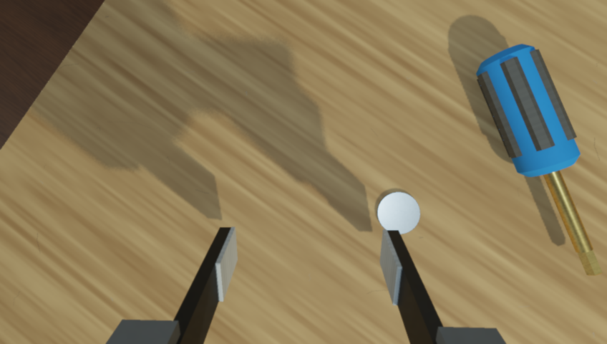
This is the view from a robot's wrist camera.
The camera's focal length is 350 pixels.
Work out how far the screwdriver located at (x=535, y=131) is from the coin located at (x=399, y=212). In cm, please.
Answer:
6.3
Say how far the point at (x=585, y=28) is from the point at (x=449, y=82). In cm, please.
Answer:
6.5
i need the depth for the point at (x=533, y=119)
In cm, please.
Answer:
13.7
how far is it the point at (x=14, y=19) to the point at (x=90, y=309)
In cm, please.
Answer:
145.7
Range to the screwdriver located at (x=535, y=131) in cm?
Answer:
13.7
